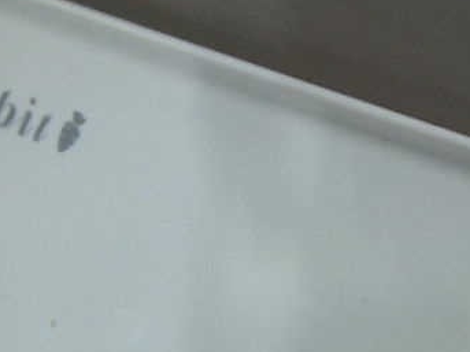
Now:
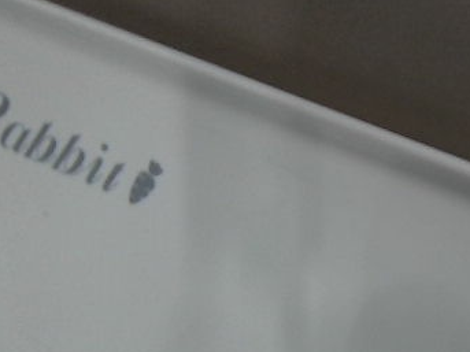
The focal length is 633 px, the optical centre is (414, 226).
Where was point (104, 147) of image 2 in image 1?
[33, 101]
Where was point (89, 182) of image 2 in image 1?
[21, 134]
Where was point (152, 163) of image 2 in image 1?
[76, 114]
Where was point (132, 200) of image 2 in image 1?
[60, 149]
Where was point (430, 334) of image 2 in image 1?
[333, 260]
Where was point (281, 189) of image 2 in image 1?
[192, 132]
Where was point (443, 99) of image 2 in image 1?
[330, 41]
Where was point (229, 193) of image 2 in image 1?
[146, 139]
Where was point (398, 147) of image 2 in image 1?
[289, 86]
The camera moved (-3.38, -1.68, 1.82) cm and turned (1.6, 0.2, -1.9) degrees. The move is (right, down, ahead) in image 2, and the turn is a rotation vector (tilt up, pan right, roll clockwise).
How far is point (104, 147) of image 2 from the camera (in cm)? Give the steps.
Same point in image 1: (33, 101)
Lens distortion: small
Without the rotation = (33, 101) rotated by (-1.6, -0.2, 1.9) degrees = (36, 106)
Parallax in x = 36 - 104 = -68 px
Pixels from centre = 36 - 414 = -378 px
Depth = (focal length * move right - pixels from centre * move ahead) / parallax = (633 * (-3.38) - (-378) * 1.82) / (-68) = (-2139.54 - (-687.96)) / (-68) = -1451.58 / (-68) = 21.3 cm
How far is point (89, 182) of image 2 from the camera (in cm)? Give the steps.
Same point in image 1: (21, 134)
Lens distortion: small
Without the rotation = (21, 134) rotated by (-1.6, -0.2, 1.9) degrees = (22, 139)
Parallax in x = 22 - 89 = -67 px
Pixels from centre = 22 - 414 = -392 px
Depth = (focal length * move right - pixels from centre * move ahead) / parallax = (633 * (-3.38) - (-392) * 1.82) / (-67) = (-2139.54 - (-713.44)) / (-67) = -1426.1 / (-67) = 21.3 cm
